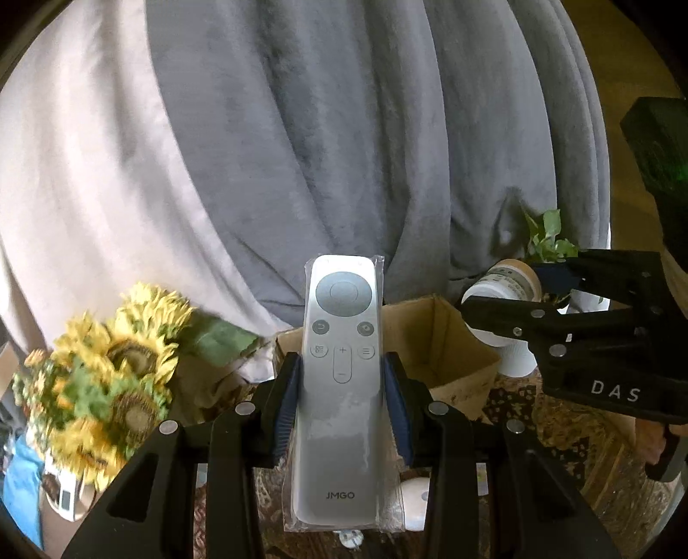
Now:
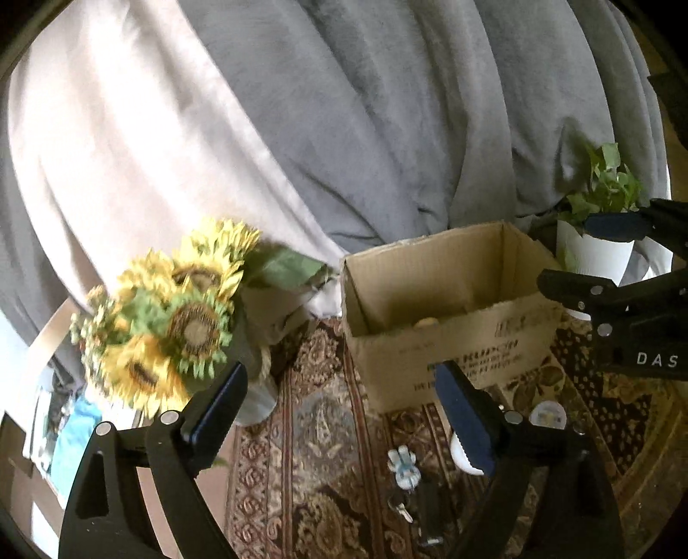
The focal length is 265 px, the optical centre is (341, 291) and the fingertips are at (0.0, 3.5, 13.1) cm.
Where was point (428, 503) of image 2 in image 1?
[372, 556]
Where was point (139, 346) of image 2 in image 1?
[86, 433]
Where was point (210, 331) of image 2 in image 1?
[151, 420]
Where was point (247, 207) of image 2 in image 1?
[181, 275]
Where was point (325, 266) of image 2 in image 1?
[257, 339]
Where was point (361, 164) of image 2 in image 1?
[297, 237]
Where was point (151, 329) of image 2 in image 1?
[93, 412]
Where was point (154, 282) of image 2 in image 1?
[92, 361]
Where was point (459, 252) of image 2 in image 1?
[390, 326]
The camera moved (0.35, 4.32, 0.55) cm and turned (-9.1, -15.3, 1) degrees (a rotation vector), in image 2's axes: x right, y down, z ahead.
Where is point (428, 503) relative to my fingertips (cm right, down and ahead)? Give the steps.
In image 1: (372, 556)
Lens distortion: too large to triangulate
Estimated depth ≈ 19.1 cm
Right of the camera ≈ 8.7 cm
Down from the camera ≈ 21.2 cm
From the fingertips = (right, down, depth) − fingertips = (8.7, 21.2, 19.1) − (0.0, 3.5, 13.1) = (8.7, 17.7, 6.0) cm
Would the fingertips close on that exact spot? no
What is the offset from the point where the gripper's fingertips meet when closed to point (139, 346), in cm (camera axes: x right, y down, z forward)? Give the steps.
In image 1: (86, 433)
Lens distortion: too large to triangulate
Estimated depth ≈ 15.6 cm
Right of the camera ≈ -15.5 cm
Down from the camera ≈ 4.2 cm
From the fingertips = (right, down, depth) − fingertips = (-15.5, 4.2, 15.6) − (0.0, 3.5, 13.1) = (-15.5, 0.7, 2.5) cm
Would the fingertips close on that exact spot? no
